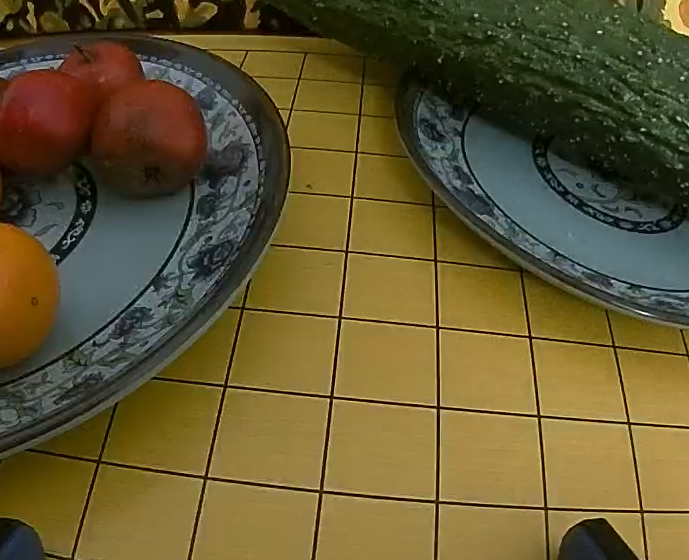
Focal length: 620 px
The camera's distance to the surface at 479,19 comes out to 16 cm.
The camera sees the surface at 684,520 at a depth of 12 cm.
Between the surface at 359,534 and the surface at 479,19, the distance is 14 cm.
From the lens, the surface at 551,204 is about 18 cm away.
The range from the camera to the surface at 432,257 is 16 cm.
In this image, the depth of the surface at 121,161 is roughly 15 cm.
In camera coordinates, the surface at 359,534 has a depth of 11 cm.
